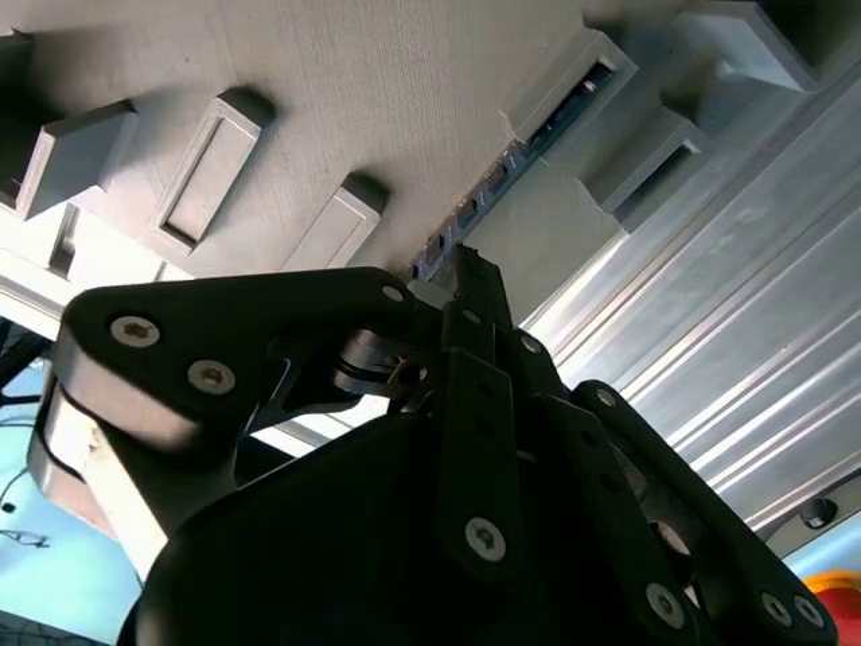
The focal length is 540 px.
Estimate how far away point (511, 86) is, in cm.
17.1
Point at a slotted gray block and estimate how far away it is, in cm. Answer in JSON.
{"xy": [237, 117], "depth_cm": 16.8}
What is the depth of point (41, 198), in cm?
16.0
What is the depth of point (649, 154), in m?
0.159
